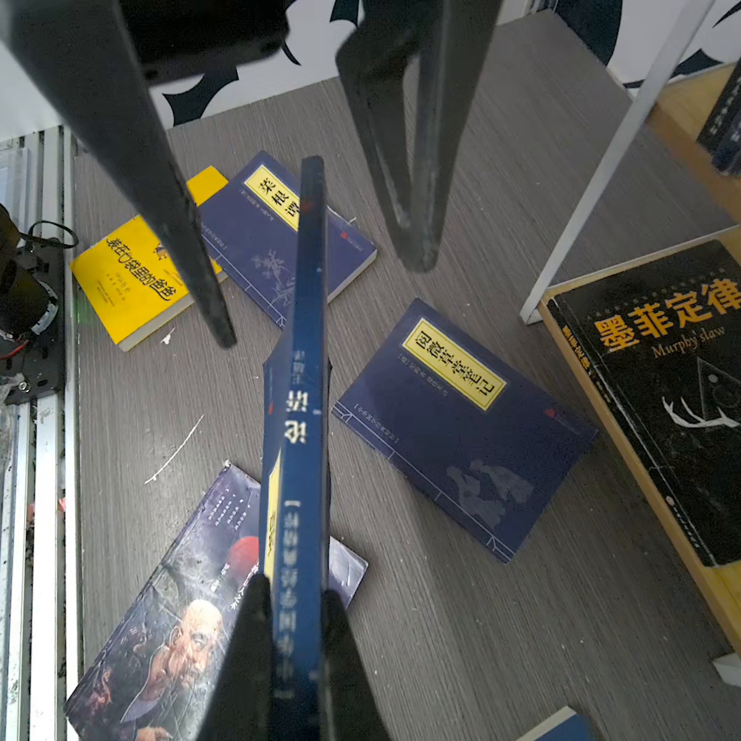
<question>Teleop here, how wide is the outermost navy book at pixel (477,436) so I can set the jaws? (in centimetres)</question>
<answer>Around 13.0cm across.</answer>
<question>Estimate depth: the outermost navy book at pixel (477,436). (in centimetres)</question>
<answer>It's roughly 36.2cm from the lens.</answer>
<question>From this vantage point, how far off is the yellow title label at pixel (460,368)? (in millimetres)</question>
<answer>That's 379mm.</answer>
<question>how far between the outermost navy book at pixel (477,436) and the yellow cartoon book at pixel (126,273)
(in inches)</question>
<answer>It's about 15.9in.</answer>
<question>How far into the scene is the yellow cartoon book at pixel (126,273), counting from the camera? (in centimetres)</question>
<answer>The yellow cartoon book at pixel (126,273) sits about 47.5cm away.</answer>
